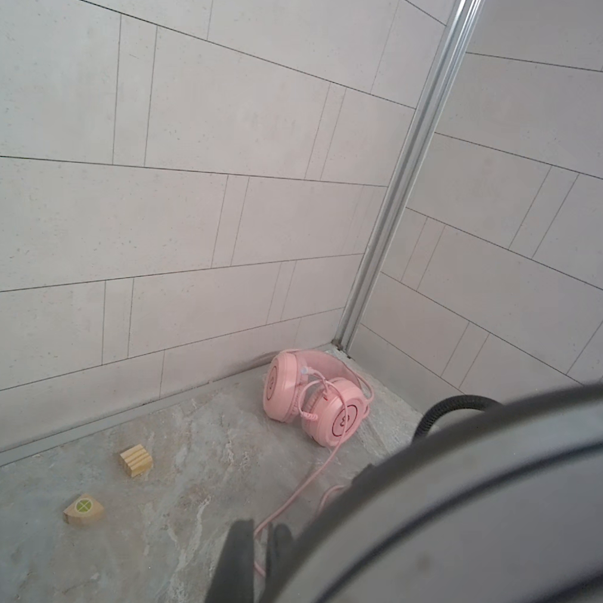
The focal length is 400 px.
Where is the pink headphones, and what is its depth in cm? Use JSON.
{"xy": [314, 388], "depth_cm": 60.3}
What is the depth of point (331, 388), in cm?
57.7
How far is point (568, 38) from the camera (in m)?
0.576
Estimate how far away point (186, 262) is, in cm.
56.4
